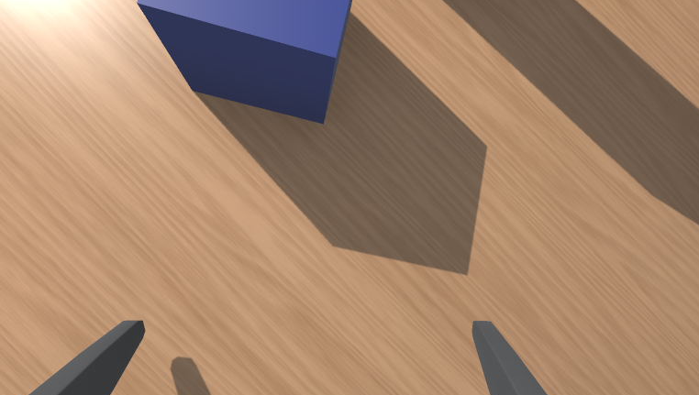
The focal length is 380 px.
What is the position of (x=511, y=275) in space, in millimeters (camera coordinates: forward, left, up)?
(140, -60, -29)

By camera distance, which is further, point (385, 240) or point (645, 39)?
point (645, 39)

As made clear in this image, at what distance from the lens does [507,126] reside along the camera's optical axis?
0.149 metres

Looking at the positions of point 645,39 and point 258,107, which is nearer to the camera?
point 258,107

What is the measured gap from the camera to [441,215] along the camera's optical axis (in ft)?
0.459

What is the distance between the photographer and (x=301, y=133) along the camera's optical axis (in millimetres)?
138

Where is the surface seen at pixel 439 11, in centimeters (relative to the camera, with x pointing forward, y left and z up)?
(15.3, -3.6, 7.4)

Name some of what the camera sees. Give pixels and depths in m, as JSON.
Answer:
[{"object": "block", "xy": [254, 40], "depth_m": 0.094}]

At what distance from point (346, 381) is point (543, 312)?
3.00 inches

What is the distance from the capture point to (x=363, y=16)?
149 mm

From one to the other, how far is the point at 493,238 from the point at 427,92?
0.199 feet

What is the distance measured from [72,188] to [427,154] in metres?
0.120

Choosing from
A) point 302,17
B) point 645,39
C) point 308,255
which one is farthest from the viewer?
point 645,39

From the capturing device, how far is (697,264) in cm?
15.1

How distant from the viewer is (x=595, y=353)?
5.48 inches

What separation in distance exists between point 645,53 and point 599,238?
0.086 meters

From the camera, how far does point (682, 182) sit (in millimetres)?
156

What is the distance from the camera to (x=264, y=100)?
13.0 cm
